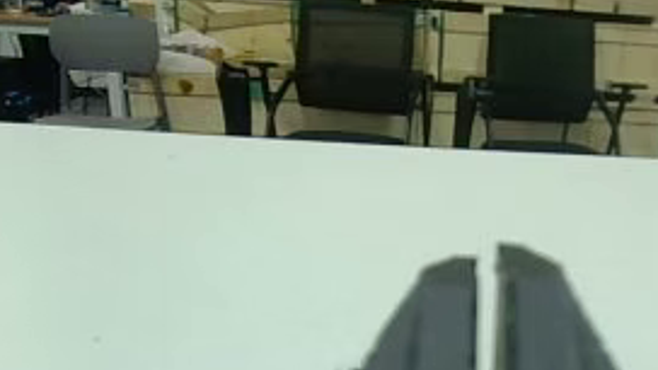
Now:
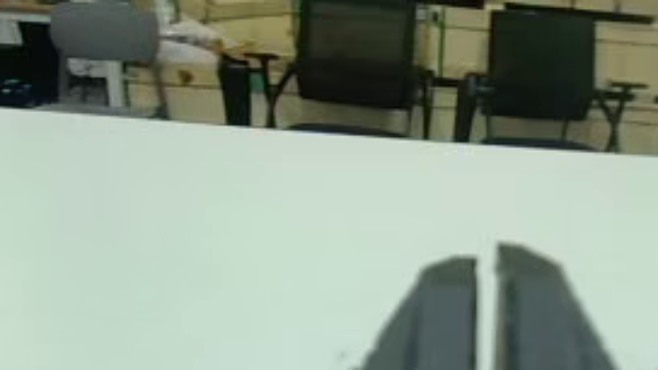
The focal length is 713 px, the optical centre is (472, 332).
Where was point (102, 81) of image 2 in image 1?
[104, 91]
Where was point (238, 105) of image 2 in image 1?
[237, 113]
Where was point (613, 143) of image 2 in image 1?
[613, 145]
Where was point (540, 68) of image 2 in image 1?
[539, 71]
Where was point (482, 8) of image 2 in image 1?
[481, 12]
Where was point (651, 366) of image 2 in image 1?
out of view
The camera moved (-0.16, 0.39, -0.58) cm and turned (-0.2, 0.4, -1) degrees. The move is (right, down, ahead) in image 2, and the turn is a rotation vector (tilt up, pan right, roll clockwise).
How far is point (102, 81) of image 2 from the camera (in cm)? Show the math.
In image 1: (104, 91)
Lens distortion: small
Without the rotation = (104, 91) rotated by (0.2, -0.4, 1) degrees = (102, 81)
Shift in x = 102 - 102 = 0 px, too small to triangulate
Depth: about 283.8 cm
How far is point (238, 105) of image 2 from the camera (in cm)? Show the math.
In image 1: (237, 113)
Lens distortion: small
Without the rotation = (237, 113) rotated by (0.2, -0.4, 1) degrees = (235, 106)
Shift in x = 235 - 238 = -3 px, too small to triangulate
Depth: about 235.9 cm
